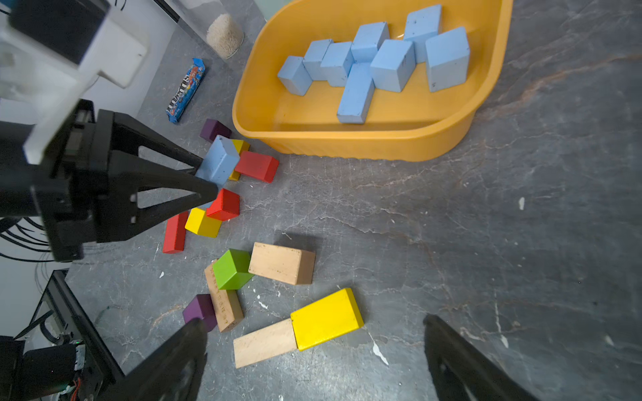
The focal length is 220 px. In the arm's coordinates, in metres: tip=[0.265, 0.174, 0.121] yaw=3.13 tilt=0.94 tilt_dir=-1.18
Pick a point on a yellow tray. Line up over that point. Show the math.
Yellow tray: at (364, 145)
Spot straight below the gripper: (378, 311)
Gap right in the picture: about 0.012 m, ignoring height (the point only appears left of the landing spot because of the viewpoint)
Gap up in the picture: about 0.115 m
Picture right, in the arm's axes = (cos(yaw), sin(yaw)) = (cos(3.13), sin(3.13)) = (-1.000, 0.012)
Picture up, in the arm's axes = (-sin(yaw), cos(yaw)) = (-0.012, -1.000)
Move = gap right * picture right + gap up * picture up = 0.012 * (-1.000, 0.012) + 0.115 * (-0.012, -1.000) = (-0.013, -0.115) m
Goal = tip + move = (0.265, 0.174) + (-0.013, -0.115) = (0.252, 0.059) m
Length of the move = sqrt((-0.013)^2 + (-0.115)^2) = 0.116 m
Lined up to begin with (within 0.02 m)? 0.116 >= 0.02, so no
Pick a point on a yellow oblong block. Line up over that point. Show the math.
Yellow oblong block: at (326, 319)
Spot straight below the gripper: (378, 311)
Gap right in the picture: about -0.041 m
Gap up in the picture: about -0.006 m
Picture right, in the arm's axes = (cos(yaw), sin(yaw)) = (cos(3.13), sin(3.13)) = (-1.000, 0.012)
Picture up, in the arm's axes = (-sin(yaw), cos(yaw)) = (-0.012, -1.000)
Move = gap right * picture right + gap up * picture up = -0.041 * (-1.000, 0.012) + (-0.006) * (-0.012, -1.000) = (0.041, 0.006) m
Goal = tip + move = (0.265, 0.174) + (0.041, 0.006) = (0.306, 0.180) m
Length of the move = sqrt(0.041^2 + 0.006^2) = 0.041 m
Lined up to begin with (within 0.02 m)? 0.041 >= 0.02, so no
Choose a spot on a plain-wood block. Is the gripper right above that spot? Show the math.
Plain-wood block: at (281, 263)
Spot straight below the gripper: (378, 311)
Gap right in the picture: about -0.080 m
Gap up in the picture: about 0.037 m
Picture right, in the arm's axes = (cos(yaw), sin(yaw)) = (cos(3.13), sin(3.13)) = (-1.000, 0.012)
Picture up, in the arm's axes = (-sin(yaw), cos(yaw)) = (-0.012, -1.000)
Move = gap right * picture right + gap up * picture up = -0.080 * (-1.000, 0.012) + 0.037 * (-0.012, -1.000) = (0.080, -0.038) m
Goal = tip + move = (0.265, 0.174) + (0.080, -0.038) = (0.345, 0.136) m
Length of the move = sqrt(0.080^2 + (-0.038)^2) = 0.089 m
Lined up (within 0.02 m)? 0.089 >= 0.02, so no
